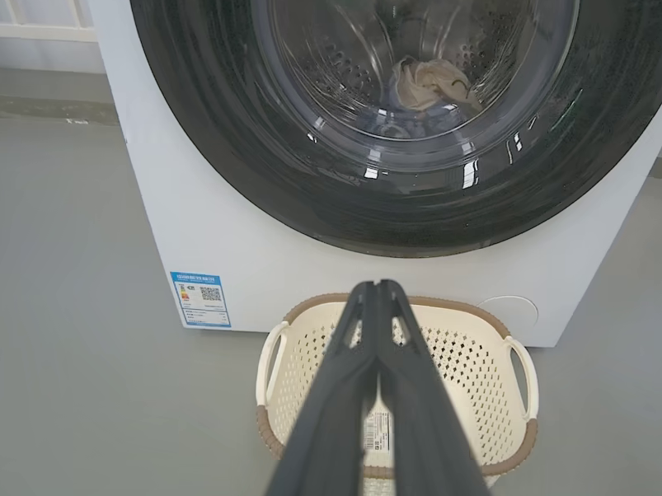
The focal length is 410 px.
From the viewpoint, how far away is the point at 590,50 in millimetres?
307

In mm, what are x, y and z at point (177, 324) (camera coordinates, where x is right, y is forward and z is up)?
(-235, 670, -117)

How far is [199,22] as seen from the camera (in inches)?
13.56

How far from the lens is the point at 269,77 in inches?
15.30

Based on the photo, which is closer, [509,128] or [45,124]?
[509,128]

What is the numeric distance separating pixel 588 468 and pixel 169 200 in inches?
23.70

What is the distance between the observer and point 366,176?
1.390ft

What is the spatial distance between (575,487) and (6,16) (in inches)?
61.05

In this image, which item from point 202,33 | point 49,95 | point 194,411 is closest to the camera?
point 202,33

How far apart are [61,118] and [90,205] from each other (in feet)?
1.51

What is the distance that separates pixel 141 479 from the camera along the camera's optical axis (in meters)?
0.50

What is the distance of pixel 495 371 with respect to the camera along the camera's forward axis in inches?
19.08

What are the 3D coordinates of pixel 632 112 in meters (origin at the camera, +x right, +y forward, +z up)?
(0.268, 0.318, 0.121)

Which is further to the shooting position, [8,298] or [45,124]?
[45,124]

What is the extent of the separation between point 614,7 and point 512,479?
1.676 feet

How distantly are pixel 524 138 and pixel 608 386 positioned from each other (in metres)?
0.43

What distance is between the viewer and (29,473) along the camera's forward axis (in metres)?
0.51

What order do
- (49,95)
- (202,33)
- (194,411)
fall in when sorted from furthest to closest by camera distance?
(49,95) > (194,411) > (202,33)

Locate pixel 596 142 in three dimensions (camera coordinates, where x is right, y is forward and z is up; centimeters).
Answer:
(24.7, 34.2, 9.8)

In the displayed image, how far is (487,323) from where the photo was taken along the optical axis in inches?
19.38

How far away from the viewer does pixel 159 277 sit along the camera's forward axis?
73.9cm

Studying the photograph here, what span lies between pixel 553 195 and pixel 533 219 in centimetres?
3.3

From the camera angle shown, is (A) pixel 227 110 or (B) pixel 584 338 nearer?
(A) pixel 227 110
